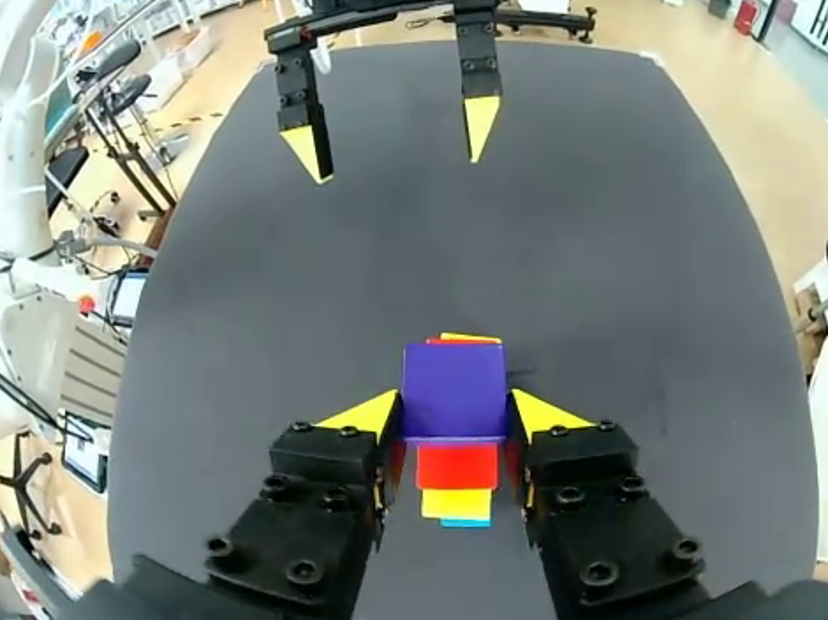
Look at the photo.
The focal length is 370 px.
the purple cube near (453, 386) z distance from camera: 10 centimeters
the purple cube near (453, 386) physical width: 3 centimeters
